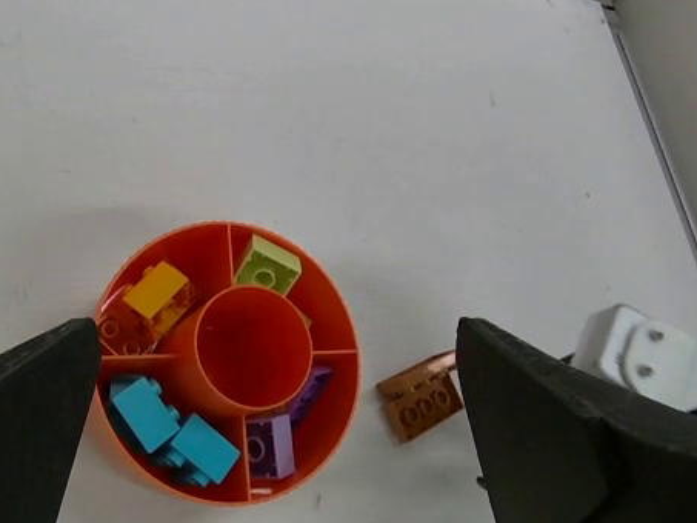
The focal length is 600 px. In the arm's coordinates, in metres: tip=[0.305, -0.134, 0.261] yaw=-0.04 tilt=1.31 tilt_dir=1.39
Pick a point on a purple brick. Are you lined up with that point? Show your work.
Purple brick: pixel (270, 434)
Spot straight below the gripper: (134, 417)
Gap right in the image ~ 0.073 m
Gap up in the image ~ -0.004 m
Image right, in the arm's axes = (cos(yaw), sin(yaw)) = (cos(-0.04), sin(-0.04)) = (0.999, -0.040)
Image up, in the arm's axes = (-sin(yaw), cos(yaw)) = (0.040, 0.999)
Move = gap right * image right + gap up * image up = 0.073 * (0.999, -0.040) + (-0.004) * (0.040, 0.999) = (0.073, -0.007) m
Goal = tip + move = (0.305, -0.134) + (0.073, -0.007) = (0.378, -0.141) m
Distance to move = sqrt(0.073**2 + (-0.007)**2) = 0.073 m
Lined up (within 0.02 m)? 0.073 >= 0.02, so no
